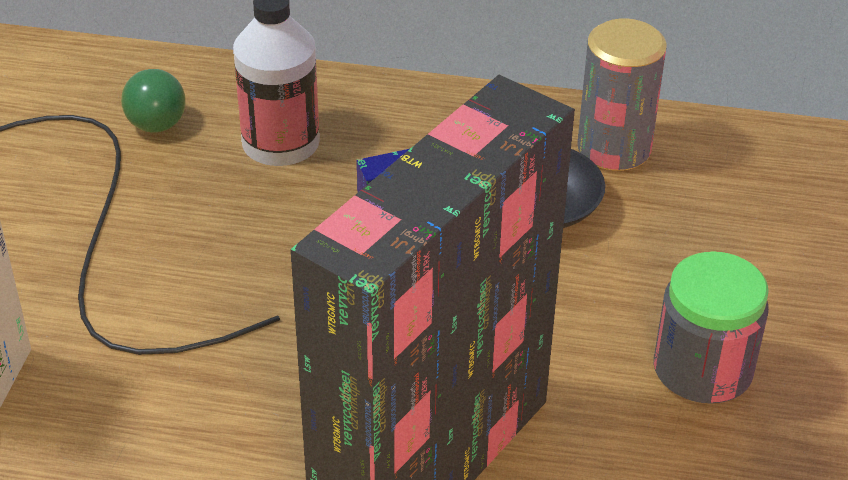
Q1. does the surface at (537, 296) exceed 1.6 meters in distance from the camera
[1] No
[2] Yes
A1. 1

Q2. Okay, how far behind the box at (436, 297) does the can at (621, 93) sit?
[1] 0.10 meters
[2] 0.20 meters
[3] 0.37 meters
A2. 3

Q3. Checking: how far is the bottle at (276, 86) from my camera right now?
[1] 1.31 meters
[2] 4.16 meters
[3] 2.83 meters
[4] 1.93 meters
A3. 1

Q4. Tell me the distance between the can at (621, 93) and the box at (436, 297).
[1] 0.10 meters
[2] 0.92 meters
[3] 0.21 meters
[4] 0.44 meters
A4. 4

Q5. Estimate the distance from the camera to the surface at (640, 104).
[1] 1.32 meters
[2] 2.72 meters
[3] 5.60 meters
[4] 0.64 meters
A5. 1

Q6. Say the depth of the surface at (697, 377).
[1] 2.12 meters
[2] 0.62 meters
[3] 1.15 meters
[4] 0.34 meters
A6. 3

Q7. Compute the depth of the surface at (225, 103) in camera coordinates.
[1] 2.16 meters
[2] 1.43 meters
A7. 2

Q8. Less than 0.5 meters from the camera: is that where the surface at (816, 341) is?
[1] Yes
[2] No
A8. 2

